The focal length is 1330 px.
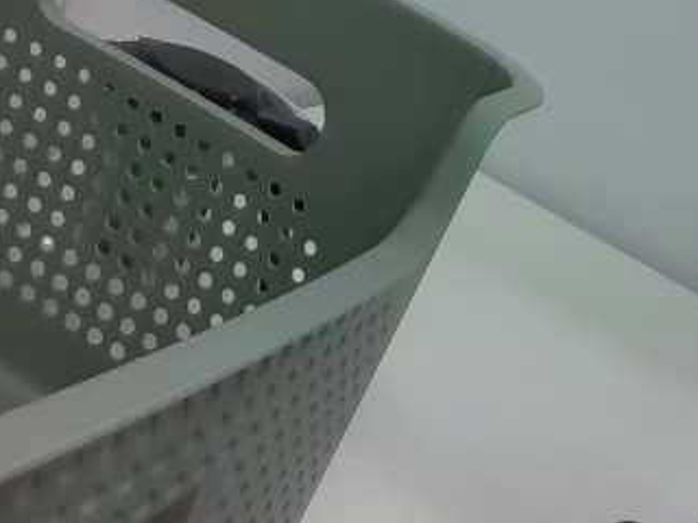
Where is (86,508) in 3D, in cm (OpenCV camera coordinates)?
(-4.4, 4.2, 23.5)

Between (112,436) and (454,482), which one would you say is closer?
(112,436)

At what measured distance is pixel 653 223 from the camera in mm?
931

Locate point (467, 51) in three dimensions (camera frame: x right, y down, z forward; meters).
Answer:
(0.035, -0.063, 0.392)

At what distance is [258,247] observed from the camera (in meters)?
0.44

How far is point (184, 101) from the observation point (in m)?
0.44

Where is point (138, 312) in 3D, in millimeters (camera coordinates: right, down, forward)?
(-72, 17, 464)

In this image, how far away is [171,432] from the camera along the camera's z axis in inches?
9.89

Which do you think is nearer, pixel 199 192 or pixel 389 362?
pixel 199 192

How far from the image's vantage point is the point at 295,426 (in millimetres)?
330

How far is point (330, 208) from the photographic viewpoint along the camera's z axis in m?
0.42

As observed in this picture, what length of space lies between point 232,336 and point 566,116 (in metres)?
0.73

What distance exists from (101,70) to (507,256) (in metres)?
0.41

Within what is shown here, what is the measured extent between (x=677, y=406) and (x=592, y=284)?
0.14 metres

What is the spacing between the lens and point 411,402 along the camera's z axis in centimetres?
59.7

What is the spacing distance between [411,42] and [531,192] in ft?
1.90

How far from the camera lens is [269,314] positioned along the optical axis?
262mm

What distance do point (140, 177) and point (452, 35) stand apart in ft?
0.41

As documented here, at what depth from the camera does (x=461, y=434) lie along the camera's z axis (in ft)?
1.93

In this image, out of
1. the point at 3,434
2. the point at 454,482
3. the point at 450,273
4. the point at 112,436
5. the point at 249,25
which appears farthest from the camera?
the point at 450,273

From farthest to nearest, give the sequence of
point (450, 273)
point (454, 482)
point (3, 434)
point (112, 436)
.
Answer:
point (450, 273) → point (454, 482) → point (112, 436) → point (3, 434)

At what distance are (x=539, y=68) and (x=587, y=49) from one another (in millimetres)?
39

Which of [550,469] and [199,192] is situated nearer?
[199,192]
